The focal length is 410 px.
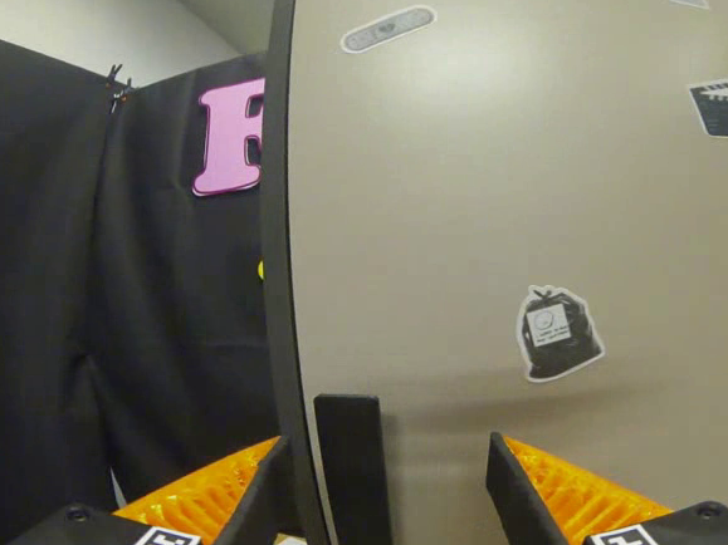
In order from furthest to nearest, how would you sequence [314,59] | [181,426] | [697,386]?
1. [181,426]
2. [314,59]
3. [697,386]

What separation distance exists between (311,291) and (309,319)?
0.017 metres

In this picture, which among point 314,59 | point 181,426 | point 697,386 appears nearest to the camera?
point 697,386

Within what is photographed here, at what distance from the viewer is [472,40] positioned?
0.193 m

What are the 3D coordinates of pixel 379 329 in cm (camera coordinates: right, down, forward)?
(0.8, 3.3, 20.3)

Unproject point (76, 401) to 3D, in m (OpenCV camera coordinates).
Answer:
(-0.792, 0.392, 0.833)

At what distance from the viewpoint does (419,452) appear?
0.639 feet

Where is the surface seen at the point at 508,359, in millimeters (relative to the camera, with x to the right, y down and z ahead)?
(71, 49, 184)

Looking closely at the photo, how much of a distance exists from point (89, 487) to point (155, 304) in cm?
64.6

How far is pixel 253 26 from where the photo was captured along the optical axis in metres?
2.180

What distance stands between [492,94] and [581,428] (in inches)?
8.19

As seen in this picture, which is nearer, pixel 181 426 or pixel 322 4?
pixel 322 4

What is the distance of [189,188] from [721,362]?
3.526ft

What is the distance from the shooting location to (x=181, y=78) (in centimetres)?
102.4

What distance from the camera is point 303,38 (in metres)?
0.224

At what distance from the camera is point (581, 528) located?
0.072 m

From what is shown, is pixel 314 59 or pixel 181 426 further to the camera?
pixel 181 426

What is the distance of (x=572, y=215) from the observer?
177 millimetres

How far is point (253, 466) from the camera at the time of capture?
0.121 m

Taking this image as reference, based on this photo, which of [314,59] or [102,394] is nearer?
[314,59]

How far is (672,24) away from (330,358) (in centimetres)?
32.8

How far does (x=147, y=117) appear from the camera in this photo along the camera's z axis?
1.003m

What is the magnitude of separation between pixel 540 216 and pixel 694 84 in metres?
0.150
